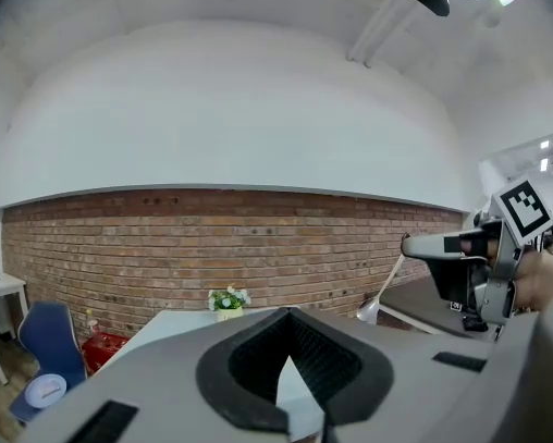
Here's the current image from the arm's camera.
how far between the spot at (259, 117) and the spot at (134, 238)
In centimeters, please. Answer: About 98.3 cm
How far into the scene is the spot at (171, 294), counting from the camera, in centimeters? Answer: About 78.4 cm
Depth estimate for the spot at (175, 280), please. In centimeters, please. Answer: About 80.0 cm
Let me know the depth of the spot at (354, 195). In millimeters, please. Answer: About 951 mm
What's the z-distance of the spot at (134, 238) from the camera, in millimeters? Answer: About 775 mm
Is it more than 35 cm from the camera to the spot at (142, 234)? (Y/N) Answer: Y
